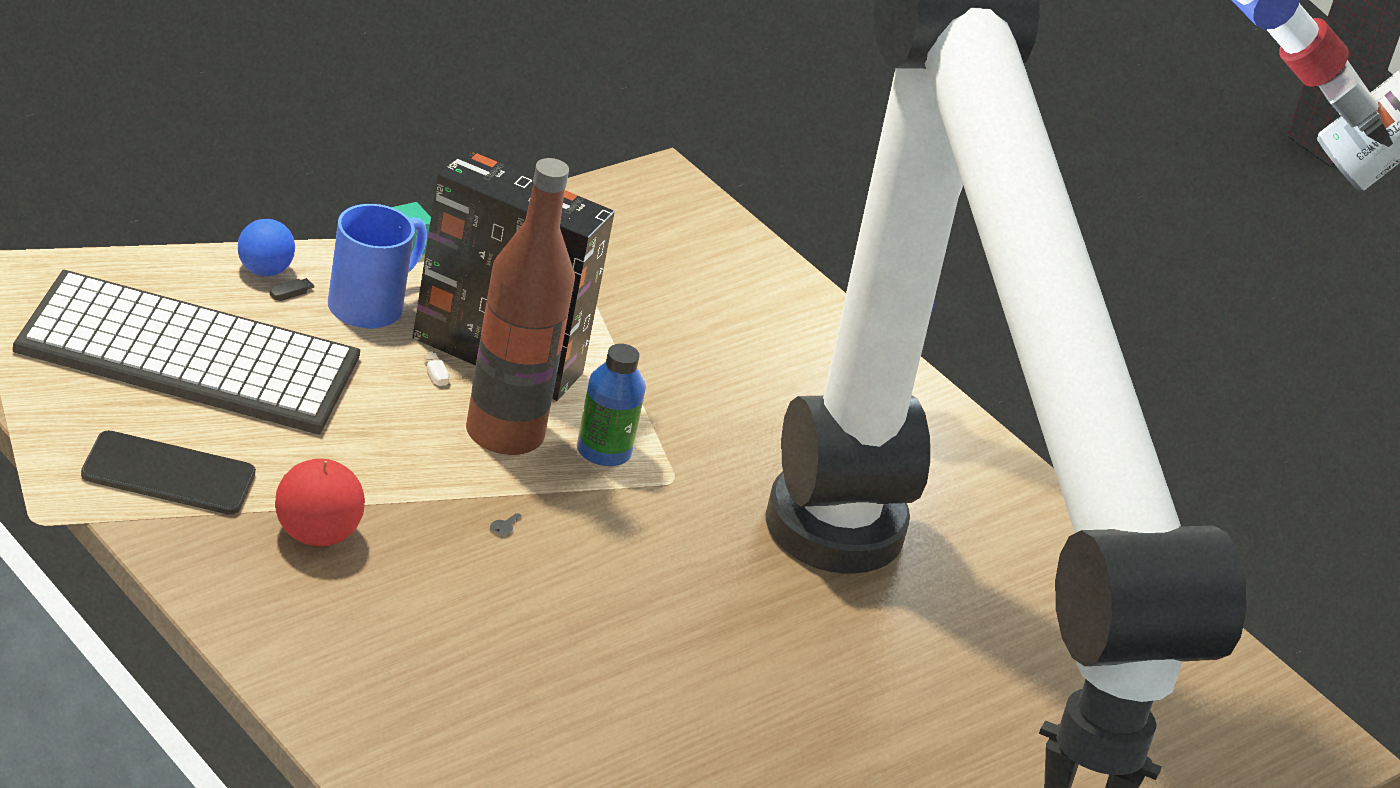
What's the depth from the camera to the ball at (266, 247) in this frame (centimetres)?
312
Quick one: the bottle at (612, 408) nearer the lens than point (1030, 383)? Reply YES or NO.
NO
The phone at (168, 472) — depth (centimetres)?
288
